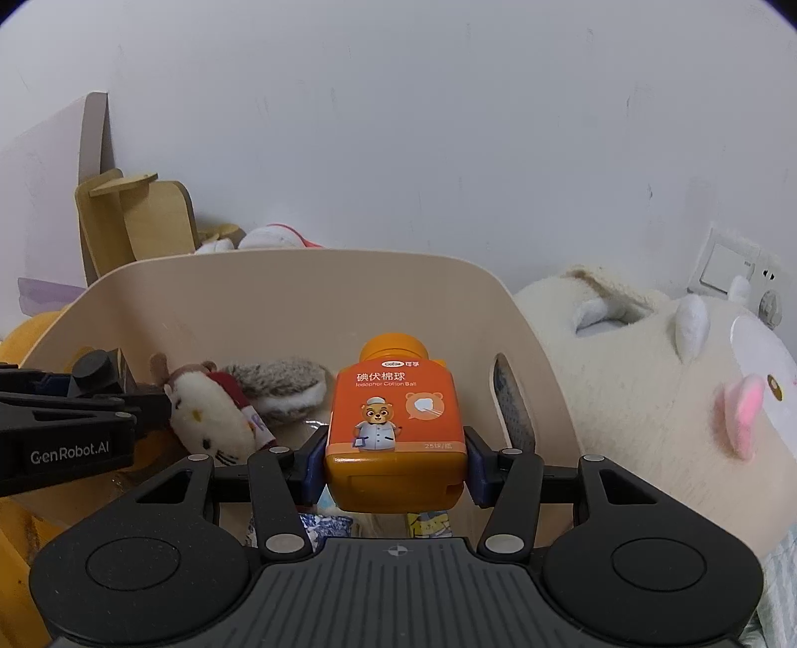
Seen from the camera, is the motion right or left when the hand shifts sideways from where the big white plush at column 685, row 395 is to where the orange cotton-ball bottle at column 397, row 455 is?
Left.

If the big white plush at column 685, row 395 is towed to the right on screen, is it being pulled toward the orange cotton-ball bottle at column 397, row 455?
No.

